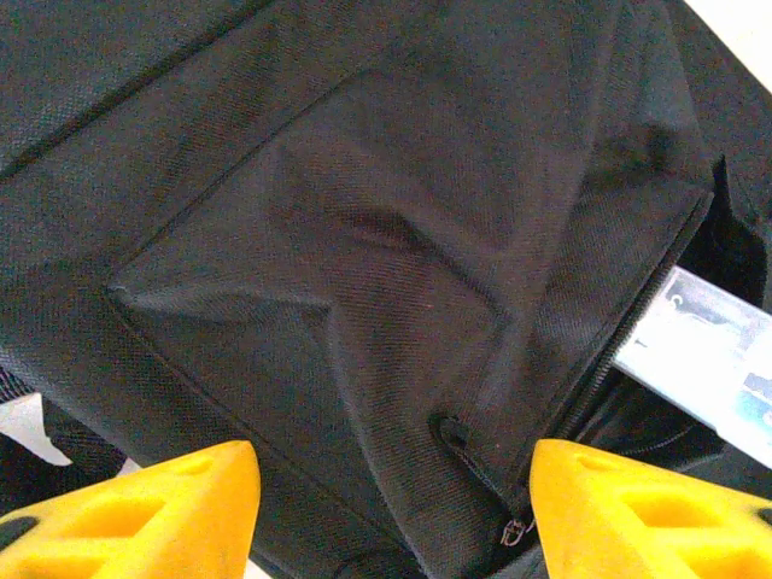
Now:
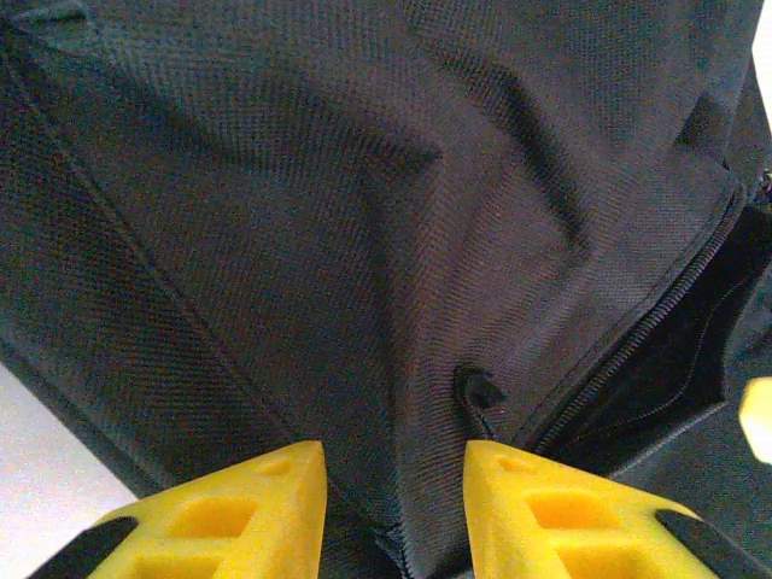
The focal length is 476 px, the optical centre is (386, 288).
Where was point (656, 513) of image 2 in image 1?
on the gripper
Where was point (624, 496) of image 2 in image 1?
on the gripper
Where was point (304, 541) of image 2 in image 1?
on the gripper
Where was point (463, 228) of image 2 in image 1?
[397, 325]
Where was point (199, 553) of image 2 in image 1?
on the gripper
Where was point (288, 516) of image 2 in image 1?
on the gripper
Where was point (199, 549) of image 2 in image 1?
on the gripper
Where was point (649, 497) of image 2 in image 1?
on the gripper
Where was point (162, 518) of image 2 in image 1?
on the gripper
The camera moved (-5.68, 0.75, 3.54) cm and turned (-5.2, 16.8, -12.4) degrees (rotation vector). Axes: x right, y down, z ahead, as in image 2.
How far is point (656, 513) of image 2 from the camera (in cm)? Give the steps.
Match in image 1: it moves with the camera, so can't triangulate
Estimated depth ≈ 6.3 cm
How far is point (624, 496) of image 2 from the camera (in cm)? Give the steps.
Match in image 1: it moves with the camera, so can't triangulate
Estimated depth ≈ 6.8 cm
